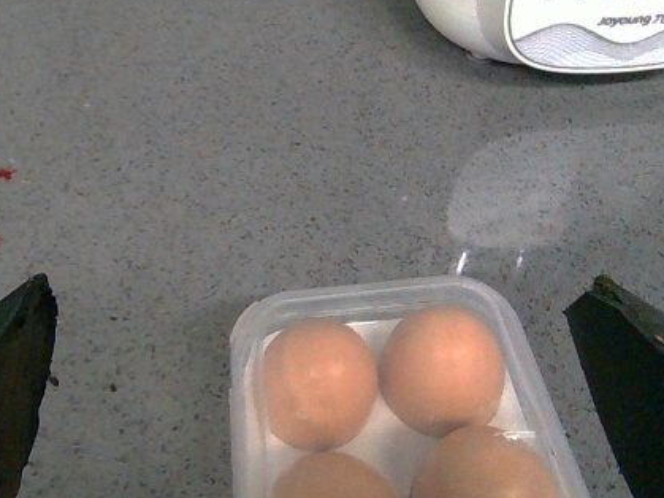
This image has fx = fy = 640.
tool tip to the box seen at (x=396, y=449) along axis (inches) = 2
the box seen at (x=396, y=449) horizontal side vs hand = right
